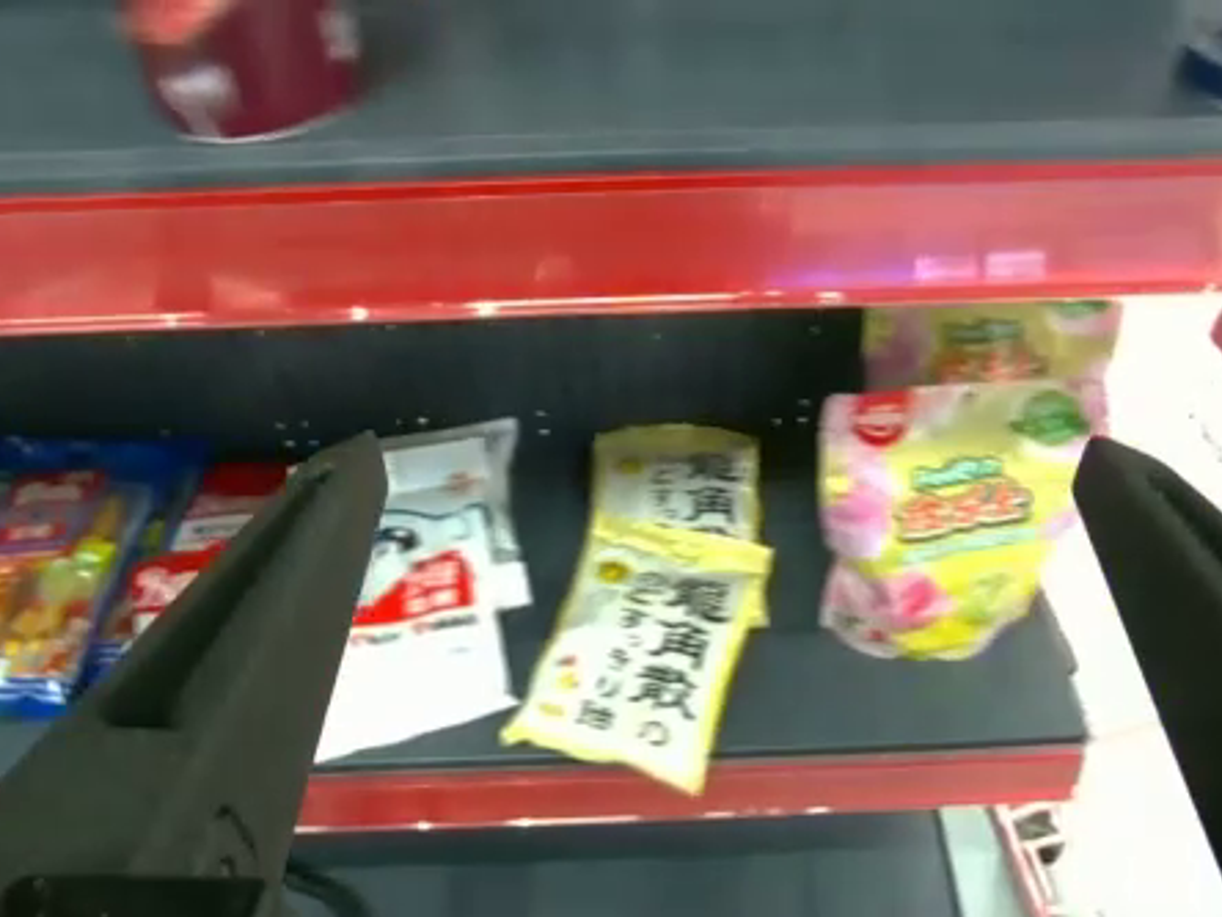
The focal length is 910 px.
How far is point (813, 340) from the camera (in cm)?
69.4
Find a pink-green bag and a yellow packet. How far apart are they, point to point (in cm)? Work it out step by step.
Pink-green bag: at (950, 510), depth ~ 54.0 cm
Yellow packet: at (648, 590), depth ~ 63.3 cm
Offset in the image plane ~ 19.0 cm
Depth offset = 63.3 - 54.0 = 9.3 cm
Distance = sqrt(offset in the image plane**2 + depth offset**2) = sqrt(19.0**2 + 9.3**2) = 21.2 cm
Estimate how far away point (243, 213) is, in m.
0.266
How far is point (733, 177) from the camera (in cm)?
26.4
